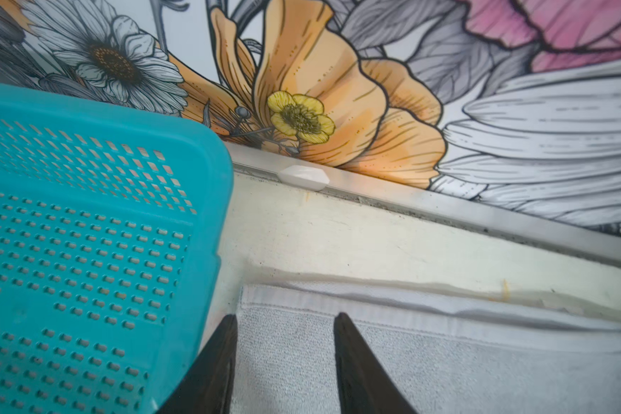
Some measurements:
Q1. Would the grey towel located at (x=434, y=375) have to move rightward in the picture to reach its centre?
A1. no

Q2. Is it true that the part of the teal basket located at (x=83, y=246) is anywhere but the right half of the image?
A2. yes

